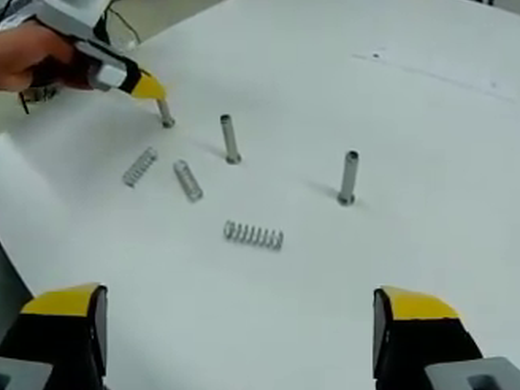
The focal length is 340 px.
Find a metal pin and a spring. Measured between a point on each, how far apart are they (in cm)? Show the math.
Metal pin: pixel (225, 119), depth ≈ 34.1 cm
Spring: pixel (240, 233), depth ≈ 29.5 cm
Difference across the image ≈ 10.7 cm
Depth difference = 34.1 − 29.5 = 4.6 cm
Straight-line distance = √(difference across the image² + depth difference²) = √(10.7² + 4.6²) = 11.6 cm
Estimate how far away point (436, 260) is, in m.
0.24
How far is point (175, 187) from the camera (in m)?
0.35
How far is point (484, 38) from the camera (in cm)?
56.0
